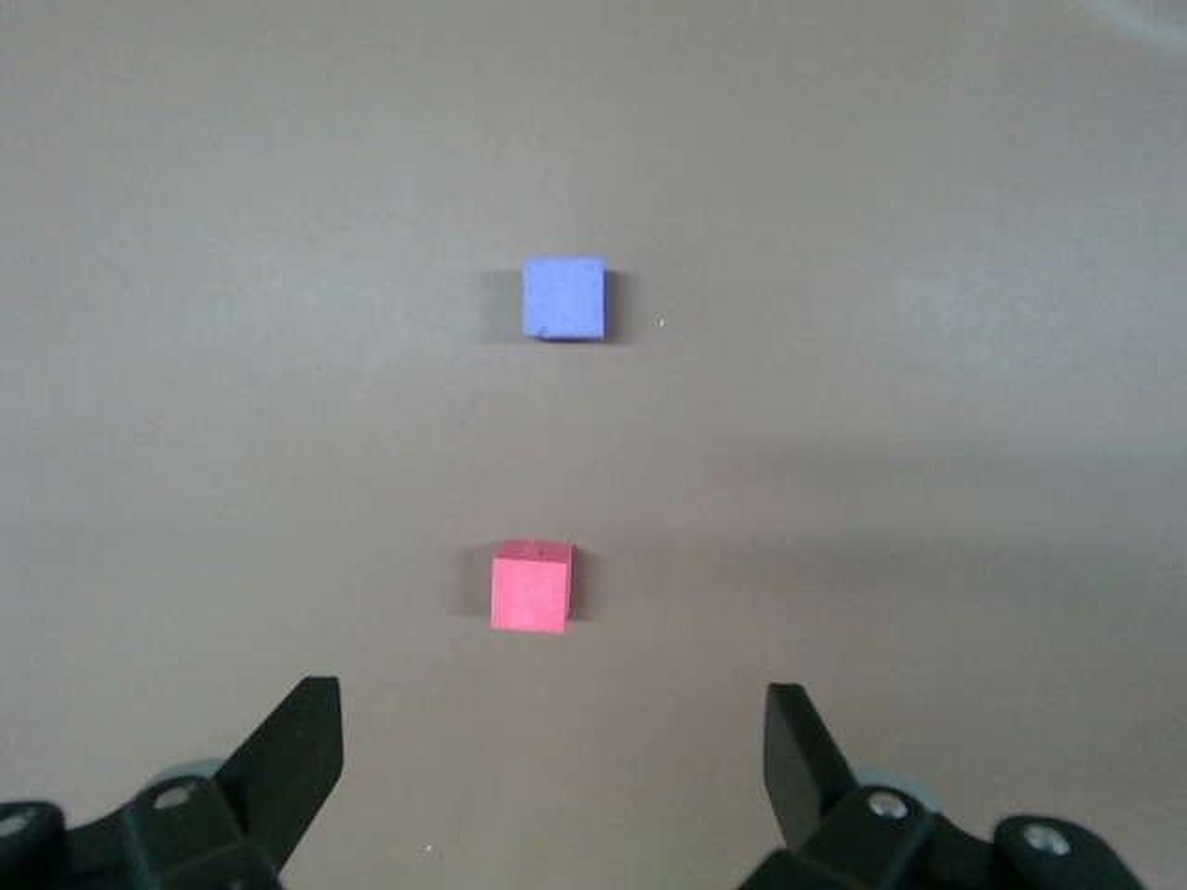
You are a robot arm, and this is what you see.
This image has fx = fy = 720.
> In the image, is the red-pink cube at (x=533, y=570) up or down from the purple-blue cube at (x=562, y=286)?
Down
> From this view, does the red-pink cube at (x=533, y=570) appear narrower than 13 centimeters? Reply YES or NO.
YES
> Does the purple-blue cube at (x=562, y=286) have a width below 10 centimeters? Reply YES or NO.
YES
